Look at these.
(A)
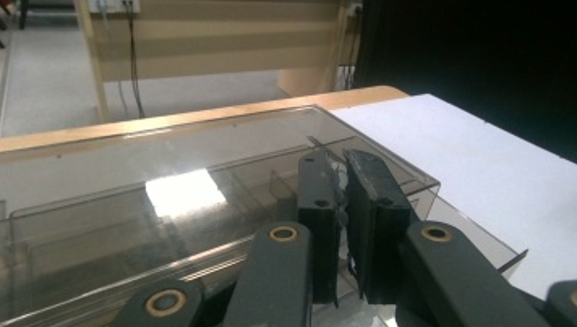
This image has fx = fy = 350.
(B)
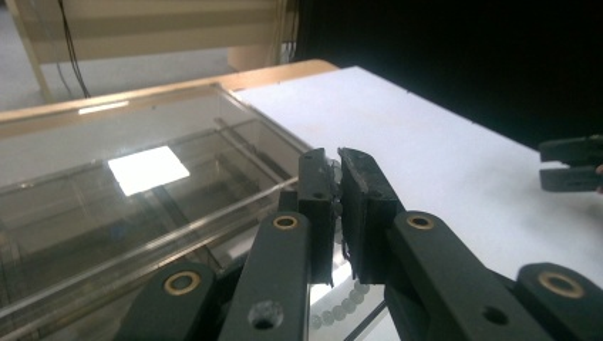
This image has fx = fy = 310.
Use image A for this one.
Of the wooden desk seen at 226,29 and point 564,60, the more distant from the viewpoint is the wooden desk seen at 226,29.
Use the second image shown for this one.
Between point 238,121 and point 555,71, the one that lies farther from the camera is point 555,71.
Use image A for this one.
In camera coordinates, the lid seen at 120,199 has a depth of 0.6 ft.
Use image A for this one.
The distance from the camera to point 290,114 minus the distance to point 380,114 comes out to -0.9 ft.
